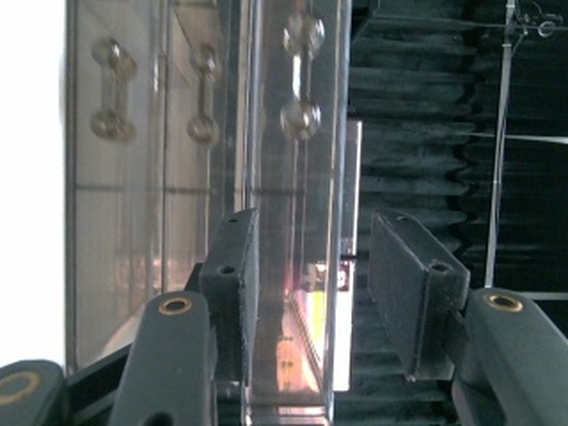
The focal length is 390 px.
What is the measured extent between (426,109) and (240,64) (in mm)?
1965

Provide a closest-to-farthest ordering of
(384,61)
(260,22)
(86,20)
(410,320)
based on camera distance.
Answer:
(410,320), (260,22), (86,20), (384,61)

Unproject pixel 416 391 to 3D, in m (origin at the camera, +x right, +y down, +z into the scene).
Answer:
(0.672, 0.908, 1.957)

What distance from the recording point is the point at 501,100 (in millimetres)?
1921

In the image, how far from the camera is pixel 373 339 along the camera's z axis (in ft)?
6.344

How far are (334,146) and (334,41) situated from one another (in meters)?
0.034

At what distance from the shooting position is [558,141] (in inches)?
76.97

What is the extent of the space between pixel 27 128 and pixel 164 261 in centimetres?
6.4

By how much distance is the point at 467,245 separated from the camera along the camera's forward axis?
1957 millimetres

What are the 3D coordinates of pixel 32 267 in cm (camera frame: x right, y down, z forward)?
(-8.5, 1.8, 13.0)

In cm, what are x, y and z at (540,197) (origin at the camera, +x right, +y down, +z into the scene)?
(130.9, -7.7, 196.5)

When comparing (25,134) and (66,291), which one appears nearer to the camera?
(25,134)

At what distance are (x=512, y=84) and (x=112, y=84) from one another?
7.330ft

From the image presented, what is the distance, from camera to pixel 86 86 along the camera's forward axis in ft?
0.469

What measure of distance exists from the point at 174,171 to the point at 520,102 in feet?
7.338

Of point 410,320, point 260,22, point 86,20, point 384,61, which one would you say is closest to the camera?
point 410,320

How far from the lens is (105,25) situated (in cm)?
14.3

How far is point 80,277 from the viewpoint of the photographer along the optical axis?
14.9 cm

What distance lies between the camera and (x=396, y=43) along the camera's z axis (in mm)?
1882

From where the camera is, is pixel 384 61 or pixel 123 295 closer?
pixel 123 295

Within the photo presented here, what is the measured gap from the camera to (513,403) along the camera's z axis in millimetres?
51

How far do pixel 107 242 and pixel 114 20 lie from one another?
84 mm
